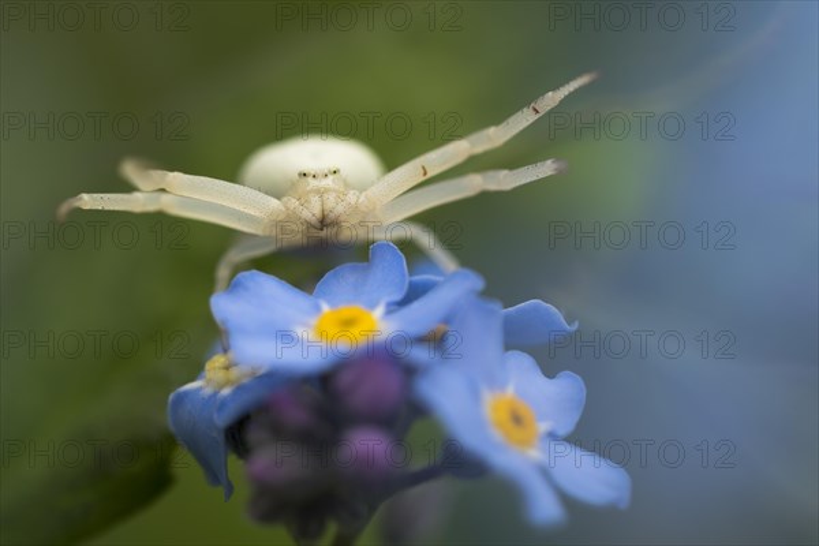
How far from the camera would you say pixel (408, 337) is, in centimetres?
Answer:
5.6cm.
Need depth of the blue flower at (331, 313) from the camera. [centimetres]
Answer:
6.0cm.
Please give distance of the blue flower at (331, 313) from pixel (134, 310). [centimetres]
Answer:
2.2cm.
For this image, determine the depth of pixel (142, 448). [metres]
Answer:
0.070m.
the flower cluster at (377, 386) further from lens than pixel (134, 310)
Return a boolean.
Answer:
False
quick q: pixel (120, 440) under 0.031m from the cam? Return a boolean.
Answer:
False
